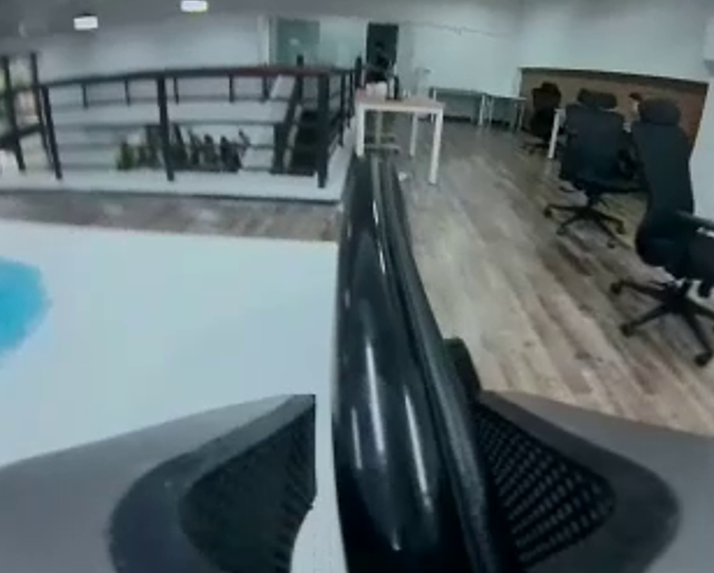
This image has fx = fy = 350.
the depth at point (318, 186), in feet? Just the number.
9.2
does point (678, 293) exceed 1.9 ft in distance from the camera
yes
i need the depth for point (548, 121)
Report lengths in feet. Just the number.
14.2
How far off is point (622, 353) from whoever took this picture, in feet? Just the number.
4.5
